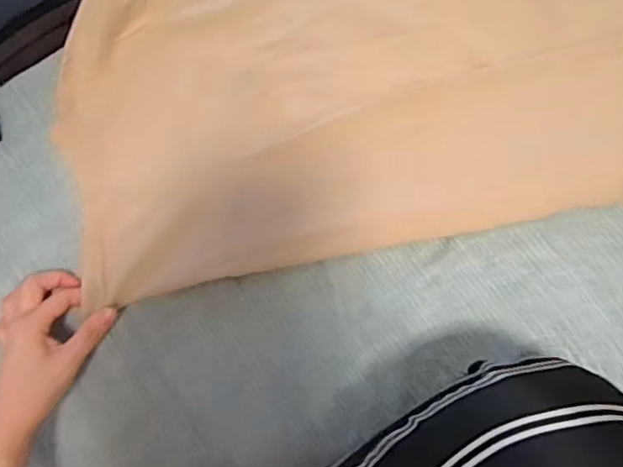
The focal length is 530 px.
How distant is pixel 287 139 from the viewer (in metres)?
0.473

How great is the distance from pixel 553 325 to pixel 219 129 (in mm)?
329

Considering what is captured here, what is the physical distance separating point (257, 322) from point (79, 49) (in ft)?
1.005

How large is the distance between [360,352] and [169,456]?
197mm

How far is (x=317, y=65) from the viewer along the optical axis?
1.525 feet

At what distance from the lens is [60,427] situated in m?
0.482

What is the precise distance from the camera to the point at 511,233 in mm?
467

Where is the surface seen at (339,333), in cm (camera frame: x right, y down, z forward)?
(2.1, 8.4, 47.0)

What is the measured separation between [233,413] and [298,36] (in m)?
0.344

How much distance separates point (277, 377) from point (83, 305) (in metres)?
0.184

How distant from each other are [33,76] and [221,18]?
0.684 feet

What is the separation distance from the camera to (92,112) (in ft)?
1.551

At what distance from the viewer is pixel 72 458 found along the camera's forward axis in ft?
1.587

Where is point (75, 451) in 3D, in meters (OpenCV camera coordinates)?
(-0.219, 0.199, 0.485)

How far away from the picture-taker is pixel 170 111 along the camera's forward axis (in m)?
0.481

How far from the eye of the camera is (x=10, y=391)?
40.1cm

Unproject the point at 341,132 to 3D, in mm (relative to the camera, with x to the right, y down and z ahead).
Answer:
(25, -91, 464)

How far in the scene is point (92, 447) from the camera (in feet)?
1.594
